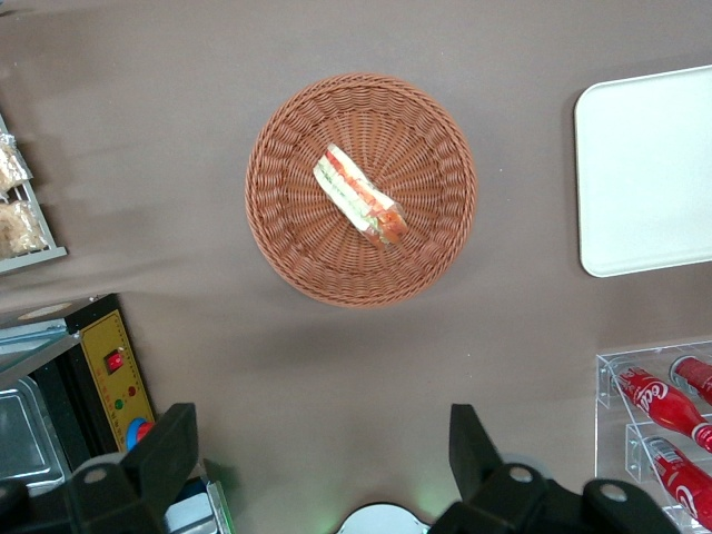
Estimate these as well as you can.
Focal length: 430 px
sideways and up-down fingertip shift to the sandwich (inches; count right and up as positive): (+0.5, +3.3)
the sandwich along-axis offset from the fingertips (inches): 13.8
